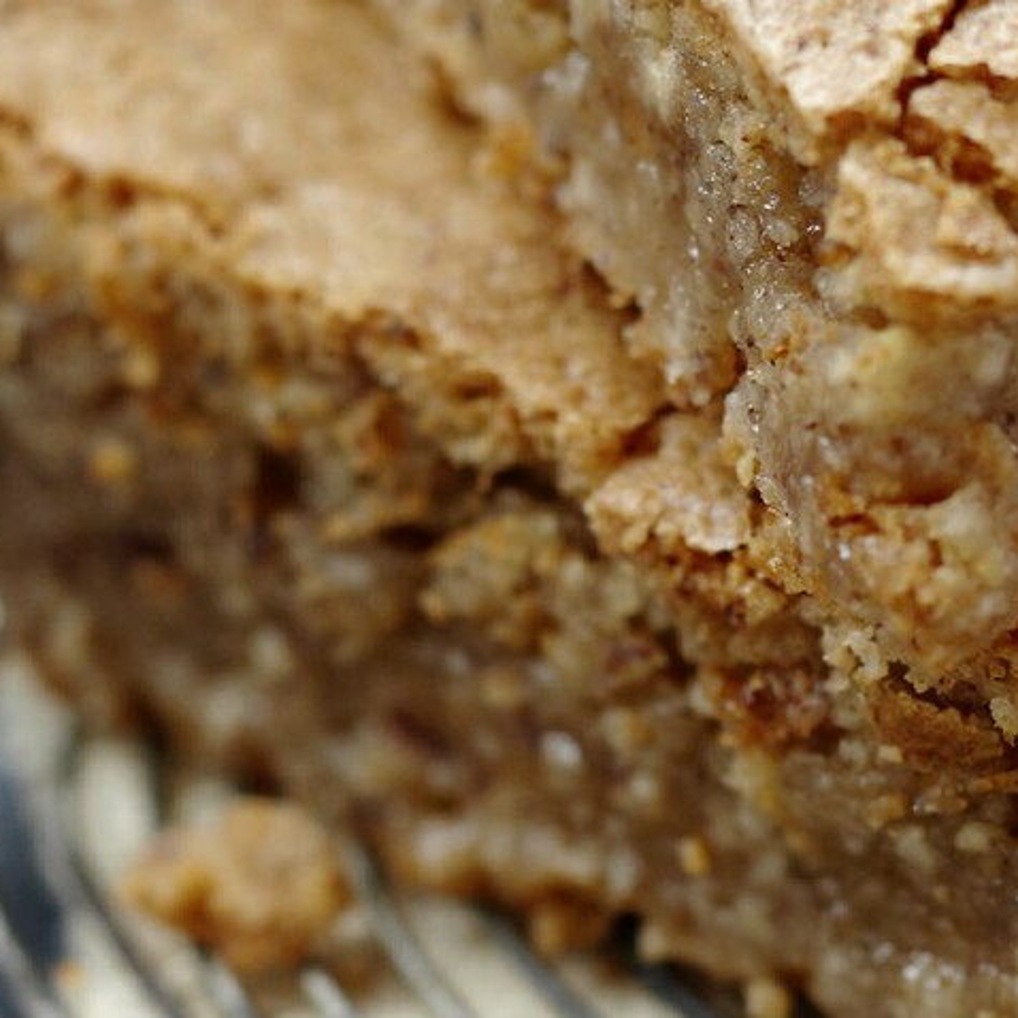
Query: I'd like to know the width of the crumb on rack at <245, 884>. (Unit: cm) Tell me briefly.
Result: Edge to edge, the crumb on rack at <245, 884> spans 1.4 centimetres.
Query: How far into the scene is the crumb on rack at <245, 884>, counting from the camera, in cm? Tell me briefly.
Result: In camera coordinates, the crumb on rack at <245, 884> has a depth of 18.6 centimetres.
